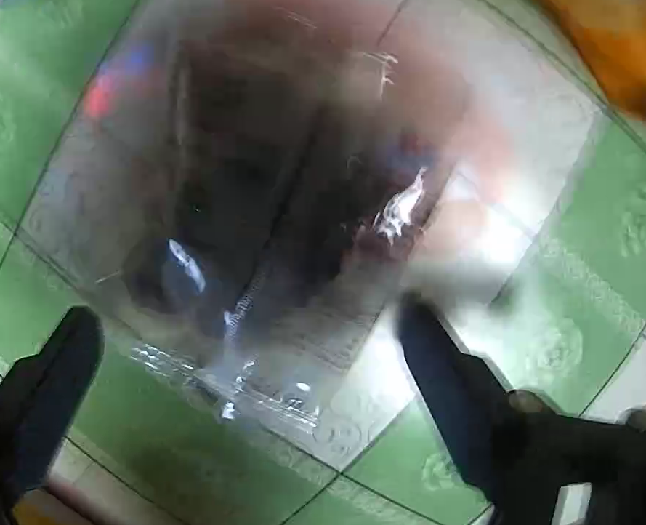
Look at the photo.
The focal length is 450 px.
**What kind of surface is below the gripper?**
It is a surface with a green and white tile pattern.

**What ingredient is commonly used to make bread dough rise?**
Yeast

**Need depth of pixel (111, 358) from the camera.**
Roughly 13.9 cm.

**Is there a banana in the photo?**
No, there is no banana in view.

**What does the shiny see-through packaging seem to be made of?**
Clear plastic

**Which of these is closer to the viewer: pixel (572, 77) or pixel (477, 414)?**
Pixel (477, 414).

